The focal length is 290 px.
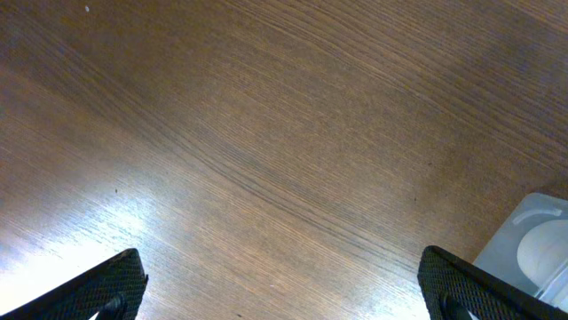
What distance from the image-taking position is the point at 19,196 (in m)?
0.364

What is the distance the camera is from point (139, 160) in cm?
33.0

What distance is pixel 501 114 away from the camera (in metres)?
0.267

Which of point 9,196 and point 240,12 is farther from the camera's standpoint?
point 9,196

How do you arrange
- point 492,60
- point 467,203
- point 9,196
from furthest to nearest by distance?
point 9,196
point 467,203
point 492,60

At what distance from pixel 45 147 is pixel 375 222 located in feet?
1.303

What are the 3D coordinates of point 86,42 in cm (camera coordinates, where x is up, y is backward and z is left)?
(13.1, -31.7, 22.1)

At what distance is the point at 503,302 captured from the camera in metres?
0.061

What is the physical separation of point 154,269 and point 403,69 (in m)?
0.359

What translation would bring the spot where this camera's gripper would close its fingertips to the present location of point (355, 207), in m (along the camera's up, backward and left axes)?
(-0.015, -0.207, -0.074)

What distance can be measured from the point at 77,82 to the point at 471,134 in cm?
42.4

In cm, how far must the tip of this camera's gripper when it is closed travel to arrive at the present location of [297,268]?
24.5

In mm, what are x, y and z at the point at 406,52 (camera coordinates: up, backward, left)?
(103, -271, -115)

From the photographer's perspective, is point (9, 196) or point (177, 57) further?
point (9, 196)

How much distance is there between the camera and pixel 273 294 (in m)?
0.333

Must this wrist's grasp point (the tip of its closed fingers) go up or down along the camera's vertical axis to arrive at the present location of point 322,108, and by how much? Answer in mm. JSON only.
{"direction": "up", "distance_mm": 87}

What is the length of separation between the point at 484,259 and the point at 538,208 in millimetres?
70

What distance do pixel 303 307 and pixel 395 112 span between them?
0.779 feet

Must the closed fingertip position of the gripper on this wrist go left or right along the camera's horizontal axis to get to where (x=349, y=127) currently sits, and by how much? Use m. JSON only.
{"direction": "right", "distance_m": 0.065}

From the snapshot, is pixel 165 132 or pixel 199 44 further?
pixel 165 132

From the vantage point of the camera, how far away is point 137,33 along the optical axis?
1.006 ft

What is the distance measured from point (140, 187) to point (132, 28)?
0.573 ft

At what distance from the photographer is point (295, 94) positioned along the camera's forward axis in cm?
29.3

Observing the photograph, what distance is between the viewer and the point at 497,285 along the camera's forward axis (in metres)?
0.067

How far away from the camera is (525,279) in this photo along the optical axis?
0.930 feet

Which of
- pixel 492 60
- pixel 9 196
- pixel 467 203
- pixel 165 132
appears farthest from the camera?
pixel 9 196

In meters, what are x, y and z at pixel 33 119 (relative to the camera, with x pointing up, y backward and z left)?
(0.049, -0.342, 0.303)
